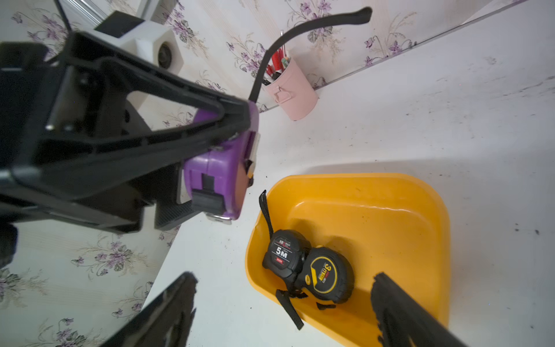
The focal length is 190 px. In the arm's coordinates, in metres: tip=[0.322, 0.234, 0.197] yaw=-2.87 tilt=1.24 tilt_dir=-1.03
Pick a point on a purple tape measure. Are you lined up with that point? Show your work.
Purple tape measure: pixel (218, 172)
Where the gripper would land if it went straight down: (389, 317)
Error right in the image ≈ -0.016 m
Error up in the image ≈ 0.049 m
Image right, in the arm's axes = (cos(yaw), sin(yaw)) = (cos(-2.87), sin(-2.87)) = (-0.963, -0.268)
Image up, in the arm's axes = (-sin(yaw), cos(yaw)) = (0.268, -0.963)
Move = error right * image right + error up * image up = -0.016 * (-0.963, -0.268) + 0.049 * (0.268, -0.963) = (0.029, -0.043) m
Target = tip + move = (0.322, 0.234) + (0.029, -0.043) = (0.351, 0.191) m
Distance to move = sqrt(0.029^2 + (-0.043)^2) = 0.052 m
Lined up (within 0.02 m)? 0.052 >= 0.02, so no
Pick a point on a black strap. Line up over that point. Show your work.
Black strap: pixel (263, 201)
Where the gripper would land if it went straight down: (389, 317)
Error right in the image ≈ -0.134 m
Error up in the image ≈ 0.152 m
Image right, in the arm's axes = (cos(yaw), sin(yaw)) = (cos(-2.87), sin(-2.87)) = (-0.963, -0.268)
Image up, in the arm's axes = (-sin(yaw), cos(yaw)) = (0.268, -0.963)
Move = error right * image right + error up * image up = -0.134 * (-0.963, -0.268) + 0.152 * (0.268, -0.963) = (0.170, -0.110) m
Target = tip + move = (0.322, 0.234) + (0.170, -0.110) = (0.492, 0.124) m
Distance to move = sqrt(0.170^2 + (-0.110)^2) = 0.202 m
Lined up before the move (within 0.02 m)? 0.202 >= 0.02, so no
